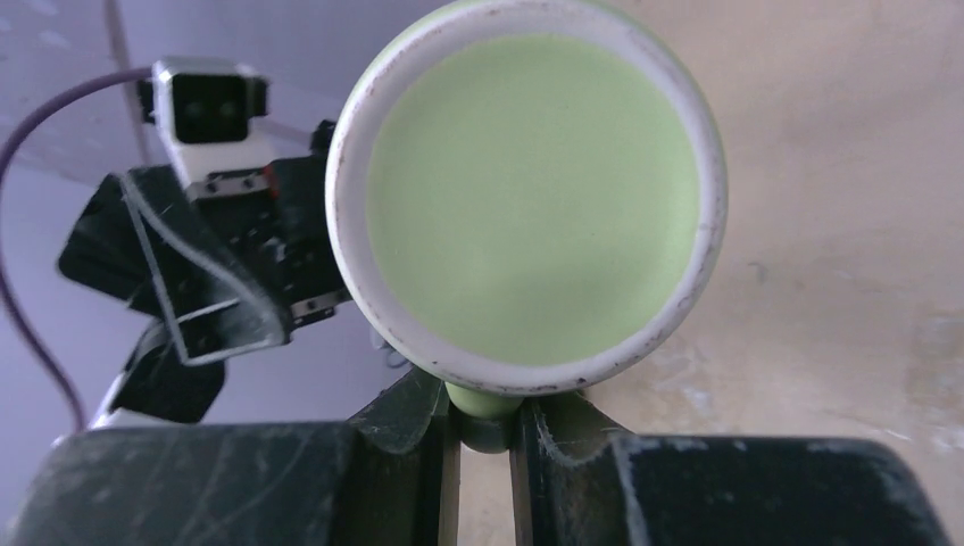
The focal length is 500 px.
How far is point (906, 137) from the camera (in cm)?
29.7
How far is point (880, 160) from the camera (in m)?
0.306
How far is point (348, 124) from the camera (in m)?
0.070
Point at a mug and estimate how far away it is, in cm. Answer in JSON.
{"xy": [526, 173], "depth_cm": 7.2}
